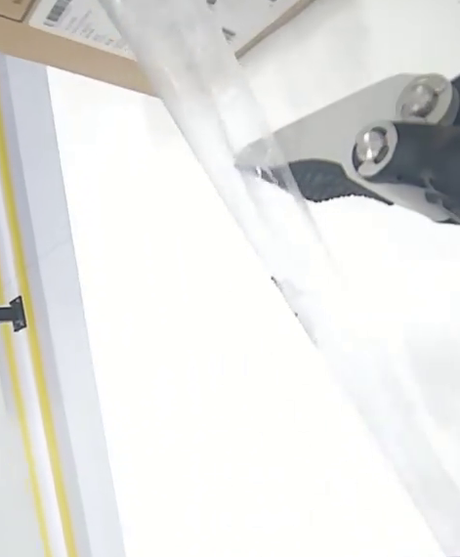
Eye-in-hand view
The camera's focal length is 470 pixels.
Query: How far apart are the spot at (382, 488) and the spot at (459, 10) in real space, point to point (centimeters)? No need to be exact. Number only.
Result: 19
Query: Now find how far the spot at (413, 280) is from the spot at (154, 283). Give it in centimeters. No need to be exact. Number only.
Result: 18
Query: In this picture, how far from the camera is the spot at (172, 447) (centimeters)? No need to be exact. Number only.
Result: 32
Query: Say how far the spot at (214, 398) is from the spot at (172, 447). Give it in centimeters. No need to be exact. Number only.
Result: 6
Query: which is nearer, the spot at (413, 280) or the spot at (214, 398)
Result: spot at (413, 280)
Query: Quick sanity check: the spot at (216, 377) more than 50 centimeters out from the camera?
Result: nope
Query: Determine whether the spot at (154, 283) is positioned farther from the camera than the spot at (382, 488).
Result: yep
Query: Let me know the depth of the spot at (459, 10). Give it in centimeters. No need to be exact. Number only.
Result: 19
